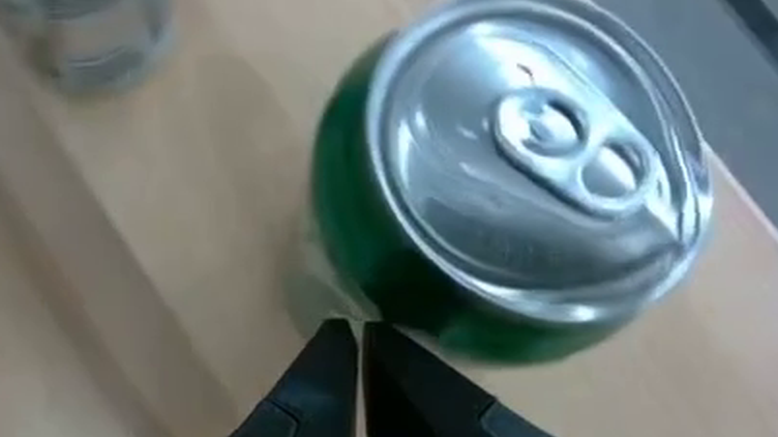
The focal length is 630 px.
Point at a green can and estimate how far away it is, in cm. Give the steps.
Pixel: (519, 174)
Edges: (312, 159), (711, 192)
Size in pixels = √((711 - 312)² + (192 - 159)²) = 400 px
True size ≈ 6.8 cm
Depth = focal length · true size / size in pixels = 630 · 6.8 / 400 = 10.7 cm
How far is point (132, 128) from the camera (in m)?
0.22
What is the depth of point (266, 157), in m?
0.22
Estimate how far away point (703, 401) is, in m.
0.22
